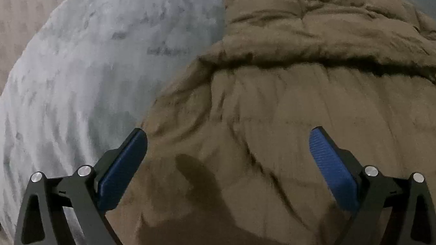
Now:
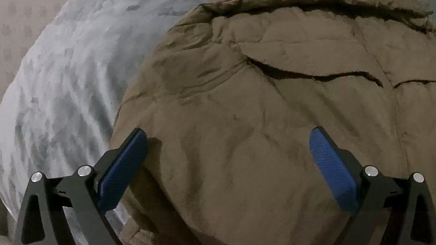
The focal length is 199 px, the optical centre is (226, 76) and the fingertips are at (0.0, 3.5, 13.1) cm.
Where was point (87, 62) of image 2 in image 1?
[68, 107]
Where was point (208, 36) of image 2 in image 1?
[205, 109]
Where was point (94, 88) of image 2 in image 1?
[75, 146]
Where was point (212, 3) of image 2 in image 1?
[213, 55]
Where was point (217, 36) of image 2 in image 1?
[217, 109]
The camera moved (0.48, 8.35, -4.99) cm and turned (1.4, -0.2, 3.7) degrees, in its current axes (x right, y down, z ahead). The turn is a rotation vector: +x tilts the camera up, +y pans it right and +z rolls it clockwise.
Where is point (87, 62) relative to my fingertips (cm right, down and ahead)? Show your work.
Match in image 1: (68, 107)
Lens distortion: too large to triangulate
Depth by eye ≈ 25.2 cm
Right of the camera ≈ -21.6 cm
Down from the camera ≈ -2.1 cm
Offset = (right, down, depth) − fingertips = (-21.6, -2.1, 25.2) − (0.0, 3.5, 13.1) = (-21.6, -5.6, 12.1) cm
Between the fingers? no
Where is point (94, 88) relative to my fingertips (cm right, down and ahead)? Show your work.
Match in image 1: (75, 146)
Lens distortion: too large to triangulate
Depth by eye ≈ 22.3 cm
Right of the camera ≈ -17.8 cm
Down from the camera ≈ 1.6 cm
Offset = (right, down, depth) − fingertips = (-17.8, 1.6, 22.3) − (0.0, 3.5, 13.1) = (-17.8, -1.9, 9.2) cm
Between the fingers? no
